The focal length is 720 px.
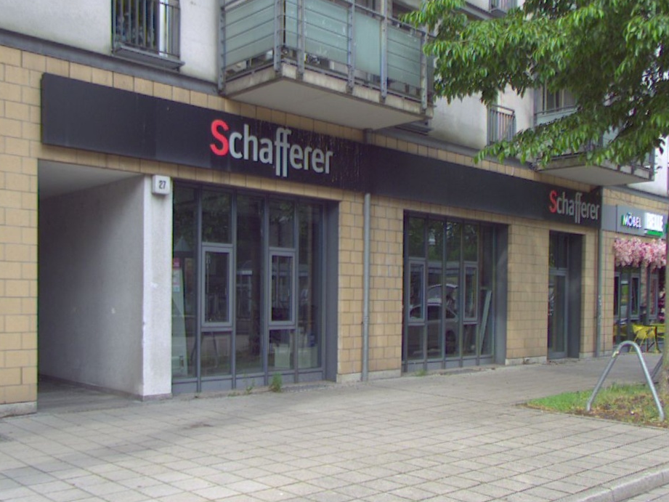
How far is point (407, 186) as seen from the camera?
43.3 feet

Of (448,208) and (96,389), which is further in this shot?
(448,208)

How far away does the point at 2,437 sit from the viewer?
266 inches

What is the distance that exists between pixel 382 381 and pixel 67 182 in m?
5.92

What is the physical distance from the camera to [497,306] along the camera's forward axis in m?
16.2

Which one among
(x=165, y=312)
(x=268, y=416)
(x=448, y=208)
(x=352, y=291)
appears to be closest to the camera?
(x=268, y=416)

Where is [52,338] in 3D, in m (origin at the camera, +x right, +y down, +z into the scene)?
(-4.66, 1.38, 11.48)

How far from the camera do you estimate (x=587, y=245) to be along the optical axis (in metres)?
18.5

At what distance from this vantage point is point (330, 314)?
40.6 ft

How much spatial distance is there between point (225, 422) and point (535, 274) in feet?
34.1

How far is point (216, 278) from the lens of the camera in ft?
68.1

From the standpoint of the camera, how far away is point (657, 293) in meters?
22.7

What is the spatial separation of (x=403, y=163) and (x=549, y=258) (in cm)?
560

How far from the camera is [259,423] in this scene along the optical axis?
8.04 meters

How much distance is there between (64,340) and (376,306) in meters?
5.33

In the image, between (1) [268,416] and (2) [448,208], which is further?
(2) [448,208]

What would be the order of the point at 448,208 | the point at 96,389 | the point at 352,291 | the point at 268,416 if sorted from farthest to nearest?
the point at 448,208 → the point at 352,291 → the point at 96,389 → the point at 268,416

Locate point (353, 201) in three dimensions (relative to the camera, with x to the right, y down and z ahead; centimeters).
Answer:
(31, -80, 1240)

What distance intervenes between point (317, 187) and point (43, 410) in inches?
217

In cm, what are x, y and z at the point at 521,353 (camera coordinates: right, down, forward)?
(405, 217, 1611)

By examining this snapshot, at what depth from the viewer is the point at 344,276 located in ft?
40.0

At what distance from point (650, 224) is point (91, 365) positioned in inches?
637

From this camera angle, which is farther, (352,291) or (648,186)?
(648,186)
